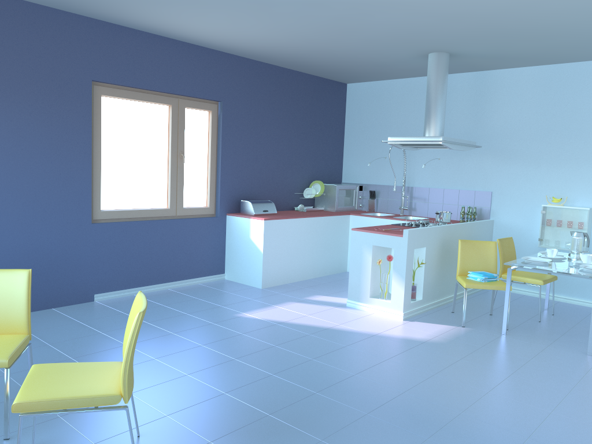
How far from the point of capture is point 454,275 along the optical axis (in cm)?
525

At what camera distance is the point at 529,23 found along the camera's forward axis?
403cm

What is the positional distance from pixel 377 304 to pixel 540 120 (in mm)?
2778

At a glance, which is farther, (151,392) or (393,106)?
(393,106)

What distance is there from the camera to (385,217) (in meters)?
6.23

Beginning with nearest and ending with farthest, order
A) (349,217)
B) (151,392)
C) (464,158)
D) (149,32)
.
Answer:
(151,392) → (149,32) → (464,158) → (349,217)

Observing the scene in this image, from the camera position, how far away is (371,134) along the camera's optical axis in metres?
6.96

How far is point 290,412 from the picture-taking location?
107 inches

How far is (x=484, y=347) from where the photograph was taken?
390 centimetres

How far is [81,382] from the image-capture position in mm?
2109

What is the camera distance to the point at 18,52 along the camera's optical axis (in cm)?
401

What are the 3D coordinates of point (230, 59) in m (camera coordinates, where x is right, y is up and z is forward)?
(-0.72, 1.77, 5.59)

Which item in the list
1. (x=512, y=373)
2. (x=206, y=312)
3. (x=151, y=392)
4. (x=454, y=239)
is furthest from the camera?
(x=454, y=239)

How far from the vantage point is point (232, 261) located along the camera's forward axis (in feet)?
18.8

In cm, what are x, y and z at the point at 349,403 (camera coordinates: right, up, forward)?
(30, -101, 286)

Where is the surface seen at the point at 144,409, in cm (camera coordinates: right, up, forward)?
(-79, -98, 268)

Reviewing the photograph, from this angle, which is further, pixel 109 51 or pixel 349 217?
pixel 349 217

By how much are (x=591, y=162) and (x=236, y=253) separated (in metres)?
3.82

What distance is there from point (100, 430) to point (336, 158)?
5.31 meters

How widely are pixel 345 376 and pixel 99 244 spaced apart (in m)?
2.66

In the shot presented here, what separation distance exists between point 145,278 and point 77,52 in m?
2.16

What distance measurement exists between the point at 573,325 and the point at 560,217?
1238mm

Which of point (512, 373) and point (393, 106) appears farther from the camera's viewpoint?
point (393, 106)
